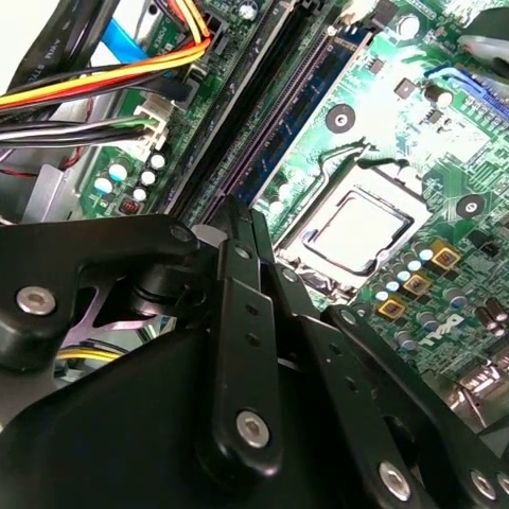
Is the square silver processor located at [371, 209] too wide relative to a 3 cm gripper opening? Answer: Yes.
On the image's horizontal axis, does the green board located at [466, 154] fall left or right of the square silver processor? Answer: right
